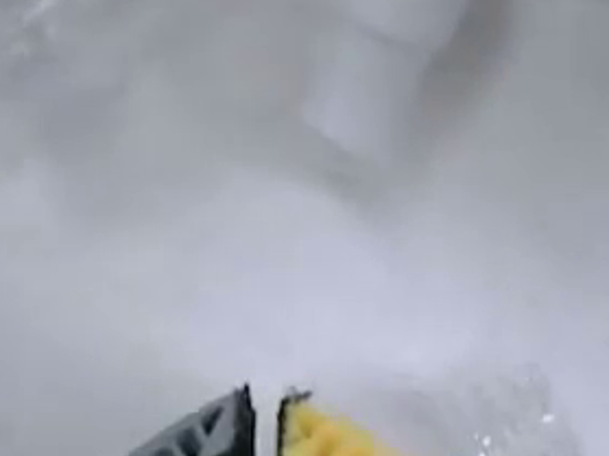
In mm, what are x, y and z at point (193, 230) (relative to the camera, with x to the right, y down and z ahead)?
(-22, 1, 195)

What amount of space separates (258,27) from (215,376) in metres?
0.070

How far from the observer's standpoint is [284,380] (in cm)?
19.7

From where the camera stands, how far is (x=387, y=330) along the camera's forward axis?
19.0 cm

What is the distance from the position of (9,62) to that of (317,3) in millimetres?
63

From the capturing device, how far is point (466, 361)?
187 millimetres

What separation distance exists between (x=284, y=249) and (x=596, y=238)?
0.059 meters

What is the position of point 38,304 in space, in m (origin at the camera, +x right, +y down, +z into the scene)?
(-0.056, 0.016, 0.208)

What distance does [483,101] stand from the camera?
0.576 feet

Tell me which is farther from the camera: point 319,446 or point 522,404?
point 522,404

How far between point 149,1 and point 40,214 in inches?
1.94

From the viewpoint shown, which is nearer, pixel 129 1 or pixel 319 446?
pixel 319 446

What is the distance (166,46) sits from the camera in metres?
0.188

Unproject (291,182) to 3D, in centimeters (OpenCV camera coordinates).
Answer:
(-0.2, -0.9, 18.8)

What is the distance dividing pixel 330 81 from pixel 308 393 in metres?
0.062

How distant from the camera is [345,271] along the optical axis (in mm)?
189

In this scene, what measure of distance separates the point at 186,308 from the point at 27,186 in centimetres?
4.0

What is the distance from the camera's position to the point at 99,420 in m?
0.211

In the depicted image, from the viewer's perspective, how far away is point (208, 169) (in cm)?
19.2

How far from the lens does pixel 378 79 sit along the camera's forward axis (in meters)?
0.177
